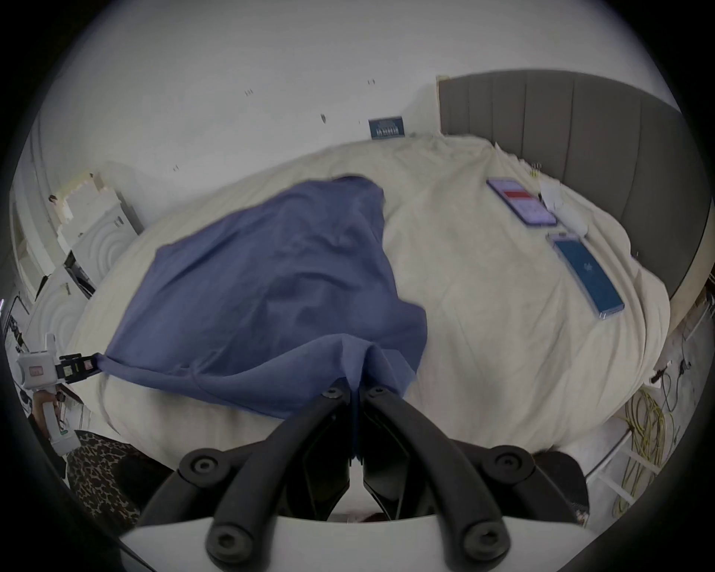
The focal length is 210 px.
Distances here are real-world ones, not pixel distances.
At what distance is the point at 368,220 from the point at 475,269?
0.519 feet

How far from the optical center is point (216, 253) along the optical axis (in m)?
0.34

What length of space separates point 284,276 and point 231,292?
86 mm

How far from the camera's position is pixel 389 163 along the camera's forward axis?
504 millimetres

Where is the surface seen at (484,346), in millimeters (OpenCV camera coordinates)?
(110, 52, 158)

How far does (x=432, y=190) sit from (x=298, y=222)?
9.53 inches

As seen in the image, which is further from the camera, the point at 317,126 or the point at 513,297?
the point at 317,126

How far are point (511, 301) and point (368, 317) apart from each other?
0.484 ft

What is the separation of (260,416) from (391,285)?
0.18 meters

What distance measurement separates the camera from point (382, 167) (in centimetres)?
48.6

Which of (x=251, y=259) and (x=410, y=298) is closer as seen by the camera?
(x=410, y=298)

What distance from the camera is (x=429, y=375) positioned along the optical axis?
15.6cm

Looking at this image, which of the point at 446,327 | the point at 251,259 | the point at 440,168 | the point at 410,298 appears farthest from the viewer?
the point at 440,168

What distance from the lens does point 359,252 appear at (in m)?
0.26

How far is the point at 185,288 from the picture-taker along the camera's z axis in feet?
0.95

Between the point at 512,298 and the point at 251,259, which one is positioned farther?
the point at 251,259

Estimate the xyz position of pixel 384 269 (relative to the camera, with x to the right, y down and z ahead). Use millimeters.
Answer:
(29, -19, 233)

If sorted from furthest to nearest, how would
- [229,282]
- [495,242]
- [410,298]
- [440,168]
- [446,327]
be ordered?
[440,168]
[229,282]
[495,242]
[410,298]
[446,327]

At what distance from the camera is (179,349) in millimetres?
206

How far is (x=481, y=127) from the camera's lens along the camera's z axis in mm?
489

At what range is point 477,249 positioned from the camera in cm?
23.5

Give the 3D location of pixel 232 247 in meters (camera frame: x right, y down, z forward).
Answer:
(-0.231, -0.071, 0.341)

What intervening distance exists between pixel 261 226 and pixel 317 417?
0.38 m
